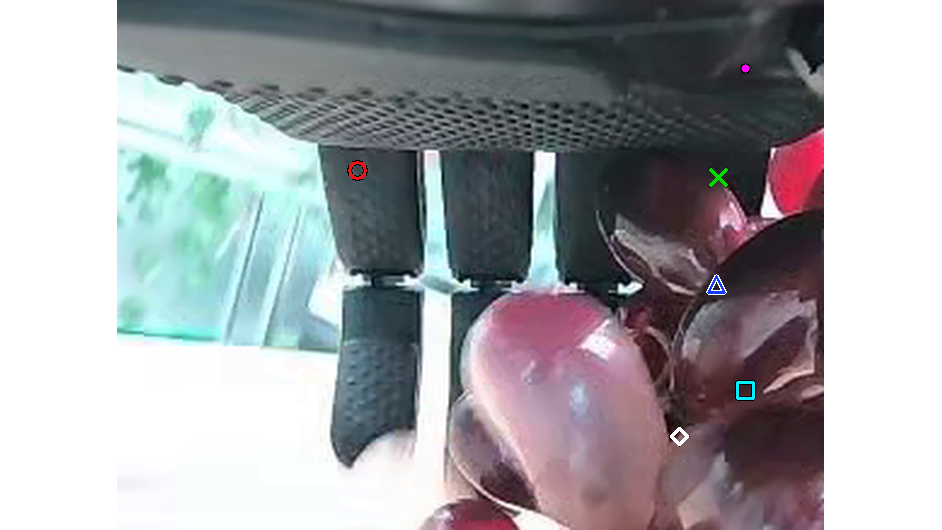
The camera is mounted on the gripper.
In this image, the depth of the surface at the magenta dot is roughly 0.066 meters.
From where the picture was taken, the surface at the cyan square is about 0.083 meters away.
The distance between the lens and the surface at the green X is 0.119 meters.
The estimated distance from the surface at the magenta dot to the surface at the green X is 0.055 meters.
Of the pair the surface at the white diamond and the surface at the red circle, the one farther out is the surface at the red circle.
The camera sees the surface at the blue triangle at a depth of 0.089 meters.
